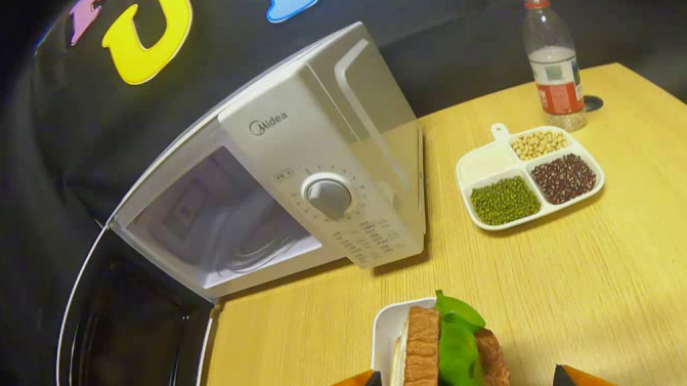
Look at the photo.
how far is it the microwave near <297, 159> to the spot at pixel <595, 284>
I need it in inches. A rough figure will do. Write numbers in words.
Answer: eleven inches
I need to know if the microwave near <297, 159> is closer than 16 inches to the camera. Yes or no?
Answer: yes
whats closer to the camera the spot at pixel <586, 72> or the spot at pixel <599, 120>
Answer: the spot at pixel <599, 120>
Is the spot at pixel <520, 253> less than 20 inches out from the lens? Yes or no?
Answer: yes
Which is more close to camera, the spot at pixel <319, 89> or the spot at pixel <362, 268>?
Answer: the spot at pixel <319, 89>
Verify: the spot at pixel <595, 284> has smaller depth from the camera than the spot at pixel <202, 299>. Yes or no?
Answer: yes
